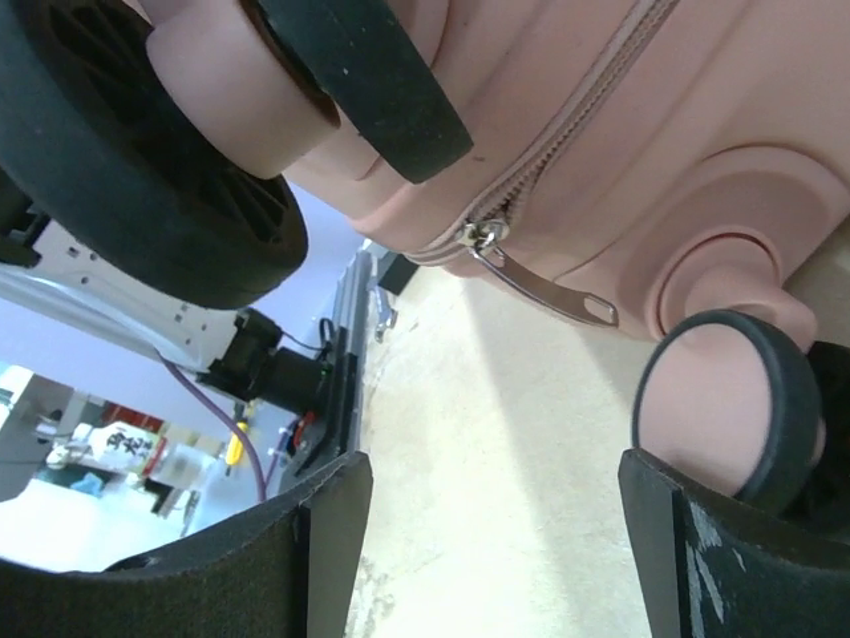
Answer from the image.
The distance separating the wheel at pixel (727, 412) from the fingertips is 2.2 inches.
